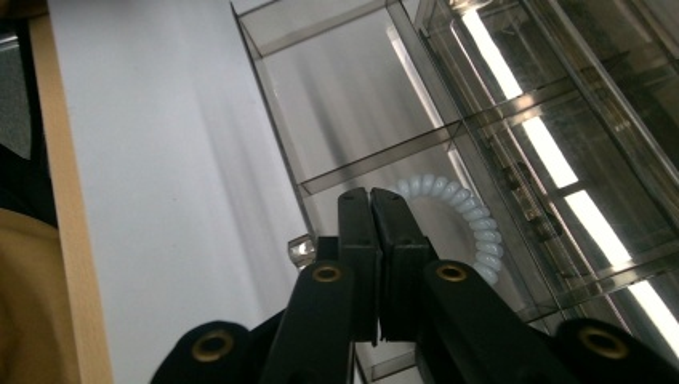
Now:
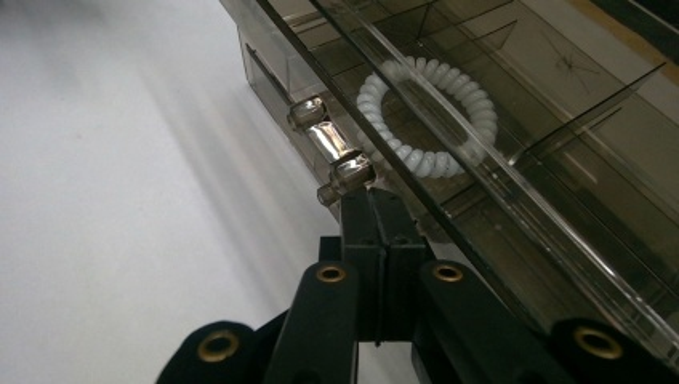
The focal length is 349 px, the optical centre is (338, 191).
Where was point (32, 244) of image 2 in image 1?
[223, 195]
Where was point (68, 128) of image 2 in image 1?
[245, 93]
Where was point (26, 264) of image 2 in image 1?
[220, 212]
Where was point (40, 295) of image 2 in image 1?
[232, 239]
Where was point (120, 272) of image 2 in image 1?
[290, 232]
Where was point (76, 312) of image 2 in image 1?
[258, 259]
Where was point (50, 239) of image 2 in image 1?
[236, 194]
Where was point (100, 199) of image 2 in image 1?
[273, 164]
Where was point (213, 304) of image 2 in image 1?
hidden
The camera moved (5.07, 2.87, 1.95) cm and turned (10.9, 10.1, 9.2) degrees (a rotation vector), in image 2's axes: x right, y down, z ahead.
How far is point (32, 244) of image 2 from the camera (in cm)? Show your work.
Same point in image 1: (223, 195)
Lens distortion: small
With the camera's turn undone = (223, 195) rotated by (-10.9, -10.1, -9.2) degrees = (154, 291)
Parallax in x = 154 - 32 = 122 px
Pixels from centre = 154 - 338 = -184 px
Depth = (focal length × move right - pixels from centre × move ahead) / parallax = (349 × 5.07 - (-184) × 1.95) / 122 = (1769.43 - (-358.8)) / 122 = 2128.23 / 122 = 17.4 cm
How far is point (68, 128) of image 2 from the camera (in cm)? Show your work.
Same point in image 1: (245, 93)
Lens distortion: small
With the camera's turn undone = (245, 93) rotated by (-10.9, -10.1, -9.2) degrees = (169, 179)
Parallax in x = 169 - 68 = 101 px
Pixels from centre = 169 - 338 = -169 px
Depth = (focal length × move right - pixels from centre × move ahead) / parallax = (349 × 5.07 - (-169) × 1.95) / 101 = (1769.43 - (-329.55)) / 101 = 2098.98 / 101 = 20.8 cm
